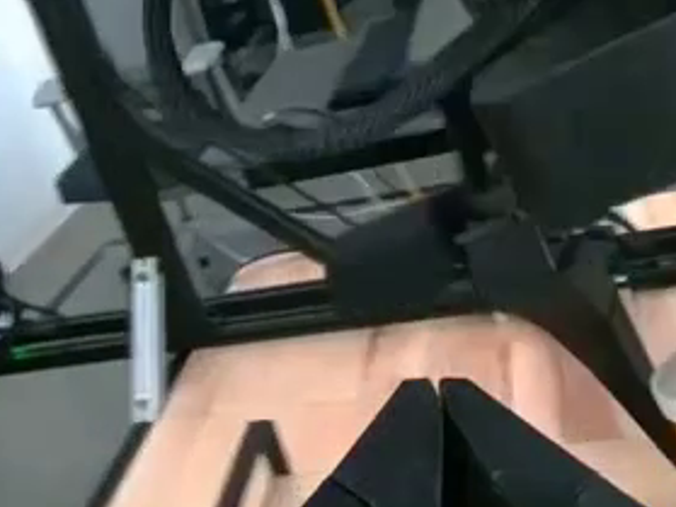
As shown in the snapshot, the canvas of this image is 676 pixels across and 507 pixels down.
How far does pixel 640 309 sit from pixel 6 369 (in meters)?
0.660

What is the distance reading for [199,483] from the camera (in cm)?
60.9

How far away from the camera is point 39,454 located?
2336 millimetres

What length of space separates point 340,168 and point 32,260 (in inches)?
109.11

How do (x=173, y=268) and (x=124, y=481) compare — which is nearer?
(x=124, y=481)

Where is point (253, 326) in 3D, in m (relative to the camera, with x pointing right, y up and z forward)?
(-0.082, -0.072, 0.779)

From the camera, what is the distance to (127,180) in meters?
0.724

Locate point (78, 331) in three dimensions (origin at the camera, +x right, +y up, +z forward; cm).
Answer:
(-28.1, -8.5, 86.6)

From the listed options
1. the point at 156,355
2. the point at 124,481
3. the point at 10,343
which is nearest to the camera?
the point at 124,481

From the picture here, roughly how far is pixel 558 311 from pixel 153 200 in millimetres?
568

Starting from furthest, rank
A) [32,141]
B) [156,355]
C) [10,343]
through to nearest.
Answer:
[32,141], [10,343], [156,355]

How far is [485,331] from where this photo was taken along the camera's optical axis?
68.3 cm

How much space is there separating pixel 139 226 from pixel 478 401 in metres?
0.685

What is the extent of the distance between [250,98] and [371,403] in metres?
0.814

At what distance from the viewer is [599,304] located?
0.217 meters

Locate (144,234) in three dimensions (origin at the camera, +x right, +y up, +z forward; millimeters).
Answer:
(-182, 18, 751)

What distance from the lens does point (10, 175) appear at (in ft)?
11.256

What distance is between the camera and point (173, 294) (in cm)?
78.1

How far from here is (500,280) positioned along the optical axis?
0.223 metres

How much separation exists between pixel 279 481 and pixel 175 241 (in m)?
0.430

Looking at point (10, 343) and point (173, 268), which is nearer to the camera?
point (173, 268)

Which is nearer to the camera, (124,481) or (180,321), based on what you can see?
(124,481)

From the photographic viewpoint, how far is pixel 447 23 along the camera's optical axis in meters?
1.183
